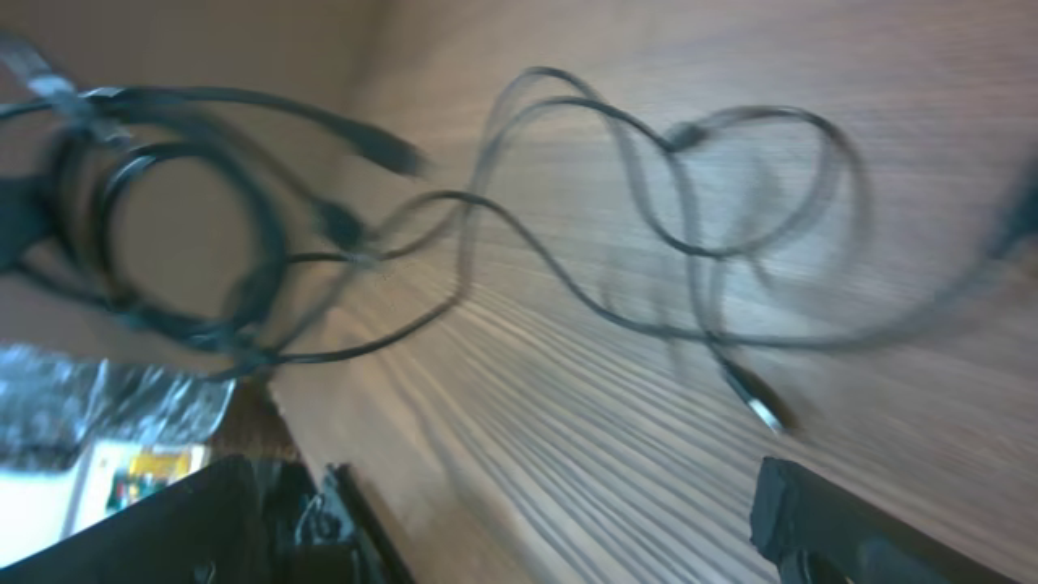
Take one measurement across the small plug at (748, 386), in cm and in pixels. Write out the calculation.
Physical size ≈ 3.7 cm
Edge pixels: (723, 359), (785, 425)
Apparent size = √((785 - 723)² + (425 - 359)²) = 91 px
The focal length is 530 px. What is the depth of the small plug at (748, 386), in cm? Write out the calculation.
Depth = focal length · physical size / apparent size = 530 · 3.7 / 91 = 21.5 cm
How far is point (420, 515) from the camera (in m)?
0.417
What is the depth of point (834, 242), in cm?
21.1
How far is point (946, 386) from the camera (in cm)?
17.3
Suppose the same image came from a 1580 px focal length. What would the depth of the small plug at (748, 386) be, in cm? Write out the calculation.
Depth = focal length · physical size / apparent size = 1580 · 3.7 / 91 = 64.2 cm
